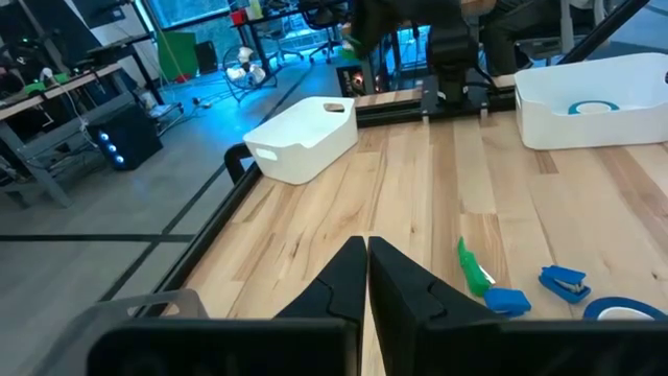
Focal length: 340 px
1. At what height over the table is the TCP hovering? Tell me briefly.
I'd estimate 226 mm.
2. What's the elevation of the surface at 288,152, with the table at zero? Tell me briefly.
Its height is 66 mm.
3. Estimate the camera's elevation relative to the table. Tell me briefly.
The camera is at 304 mm.
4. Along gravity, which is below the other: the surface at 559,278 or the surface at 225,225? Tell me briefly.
It's the surface at 225,225.
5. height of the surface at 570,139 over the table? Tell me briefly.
It's 18 mm up.
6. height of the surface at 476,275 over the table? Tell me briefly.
Its height is 16 mm.
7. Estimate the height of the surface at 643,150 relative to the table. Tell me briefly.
Its height is 0 mm.
